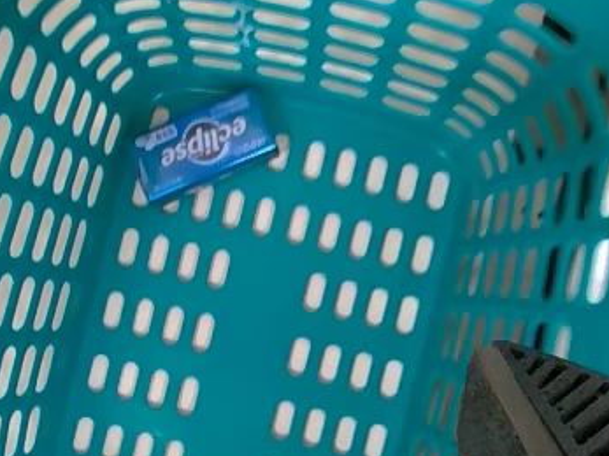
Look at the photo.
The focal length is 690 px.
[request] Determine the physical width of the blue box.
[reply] The span of the blue box from edge to edge is 38 mm.
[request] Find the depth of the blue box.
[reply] The blue box sits 373 mm from the camera.
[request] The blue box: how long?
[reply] The overall length of the blue box works out to 74 mm.
